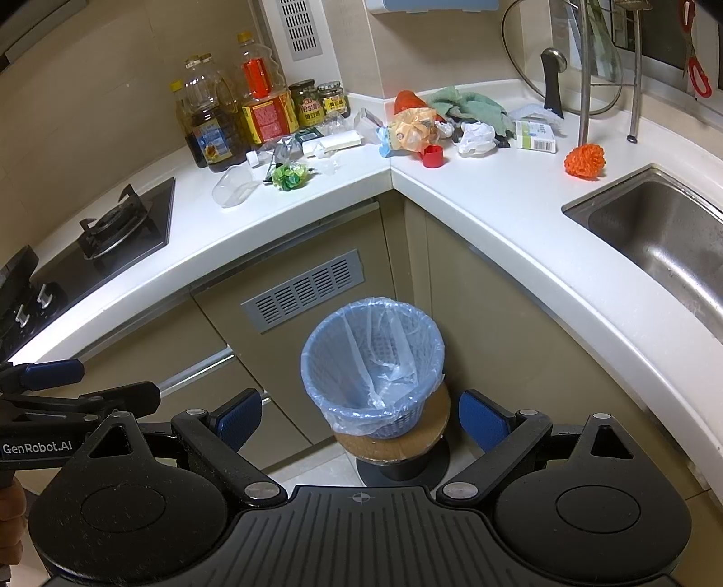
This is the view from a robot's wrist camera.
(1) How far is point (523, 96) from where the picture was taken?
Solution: Maybe 72.8 cm.
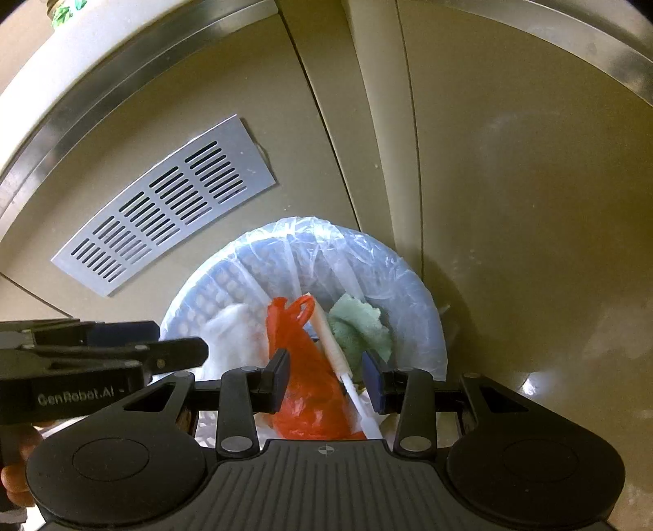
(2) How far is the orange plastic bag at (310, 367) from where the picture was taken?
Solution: Maybe 26.0 cm.
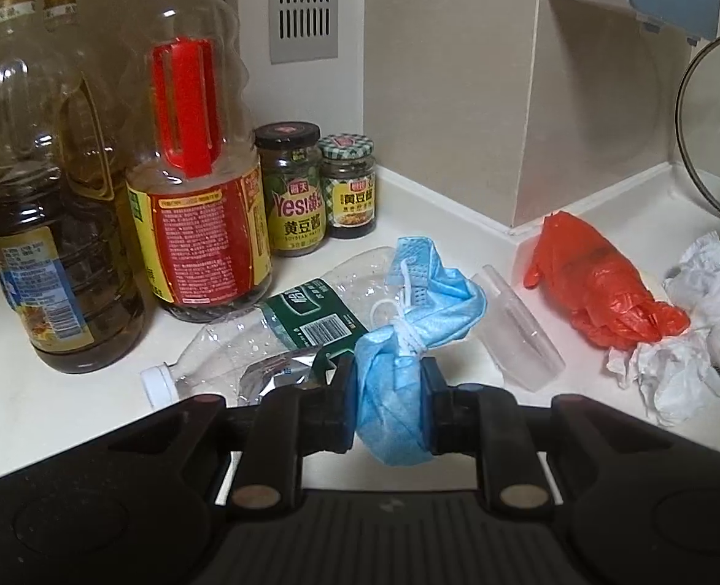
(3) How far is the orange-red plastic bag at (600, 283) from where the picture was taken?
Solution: Maybe 30.5 cm.
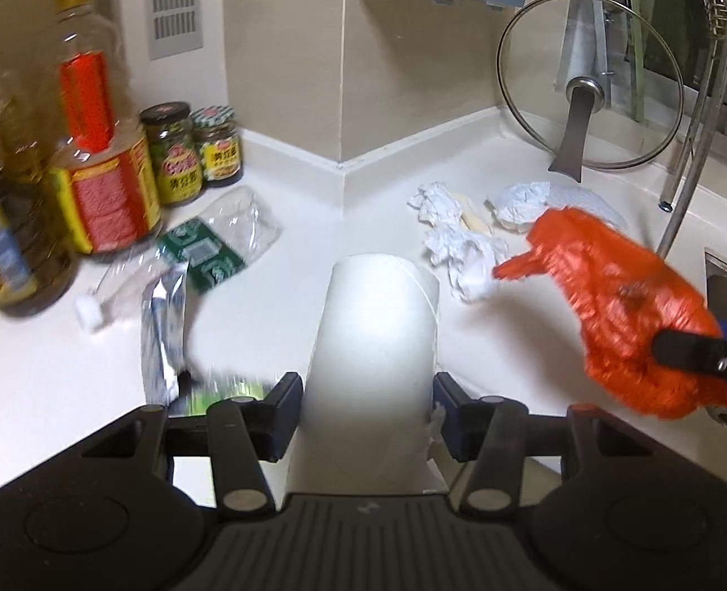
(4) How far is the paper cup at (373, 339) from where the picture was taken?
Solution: Maybe 14.9 cm.
